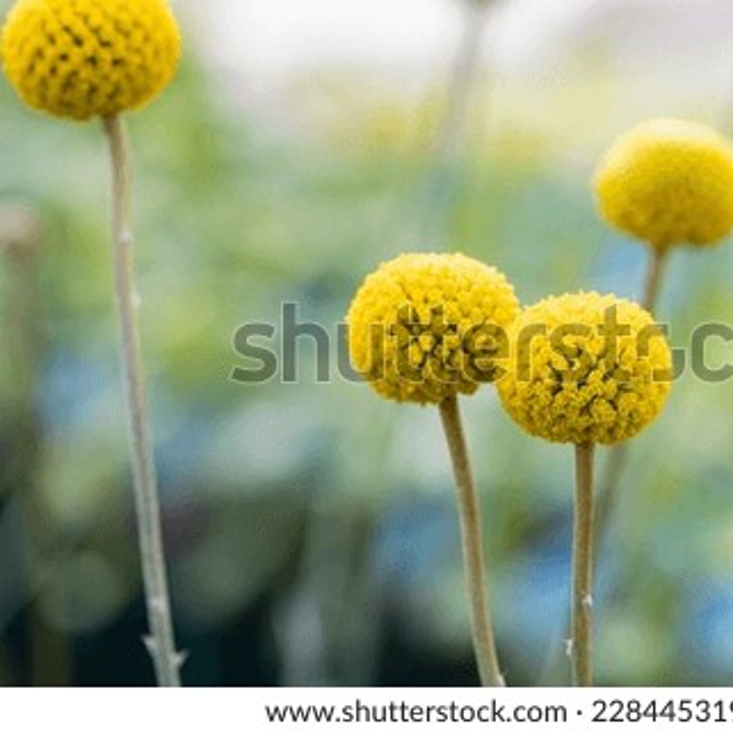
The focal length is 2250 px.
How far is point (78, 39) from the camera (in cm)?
38.2
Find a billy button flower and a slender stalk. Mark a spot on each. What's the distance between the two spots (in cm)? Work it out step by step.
Billy button flower: at (439, 364), depth ≈ 34.4 cm
Slender stalk: at (140, 416), depth ≈ 37.3 cm
Difference across the image ≈ 5.1 cm
Depth difference = 37.3 − 34.4 = 2.9 cm
Total distance = √(difference across the image² + depth difference²) = √(5.1² + 2.9²) = 5.9 cm
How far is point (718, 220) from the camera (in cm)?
43.2
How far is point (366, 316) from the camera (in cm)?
34.6
